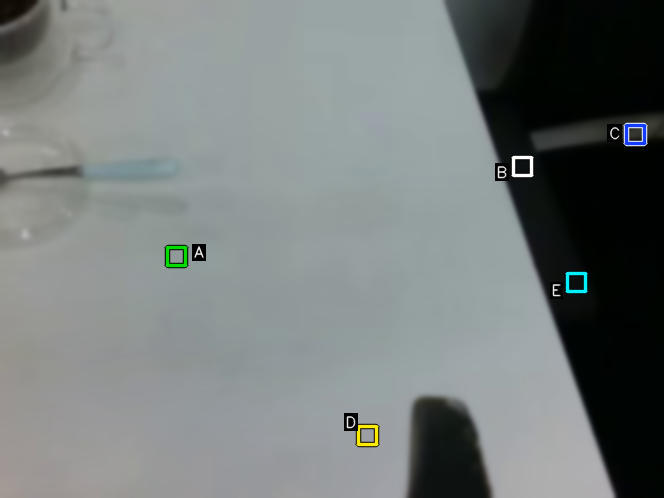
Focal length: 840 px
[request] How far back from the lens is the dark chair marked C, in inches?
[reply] 37.3
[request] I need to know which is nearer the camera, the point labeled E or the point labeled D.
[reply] point labeled D
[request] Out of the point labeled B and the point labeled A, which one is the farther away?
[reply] point labeled B
